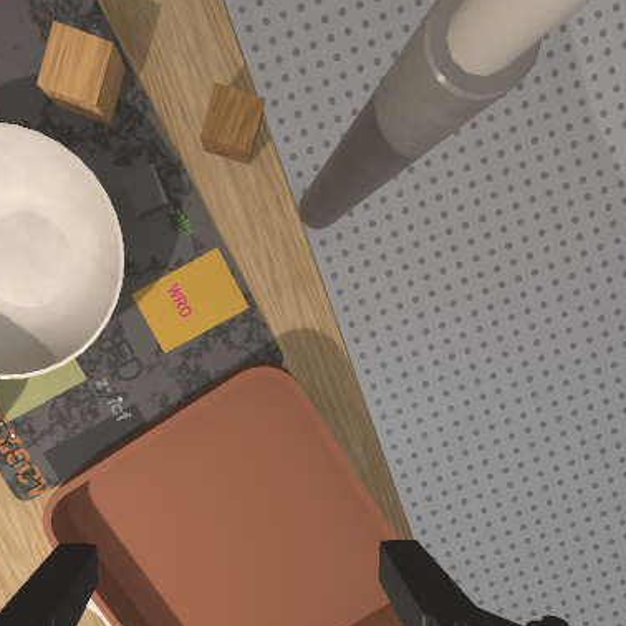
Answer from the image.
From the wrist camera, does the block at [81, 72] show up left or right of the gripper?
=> left
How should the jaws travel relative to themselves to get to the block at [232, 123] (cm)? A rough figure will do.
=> left: 0 centimeters / up: 20 centimeters / forward: 27 centimeters
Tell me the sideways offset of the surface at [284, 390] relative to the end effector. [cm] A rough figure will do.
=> right: 4 centimeters
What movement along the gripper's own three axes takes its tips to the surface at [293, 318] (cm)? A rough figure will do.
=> right: 5 centimeters / up: 6 centimeters / forward: 31 centimeters
